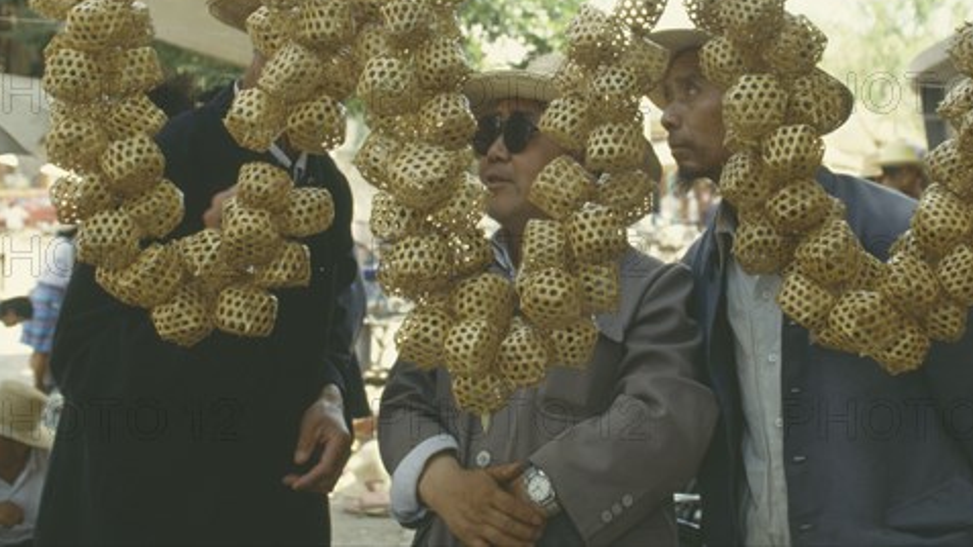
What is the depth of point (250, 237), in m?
2.33
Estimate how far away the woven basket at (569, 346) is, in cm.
222.3
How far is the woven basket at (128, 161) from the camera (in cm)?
231.4
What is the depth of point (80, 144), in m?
2.31
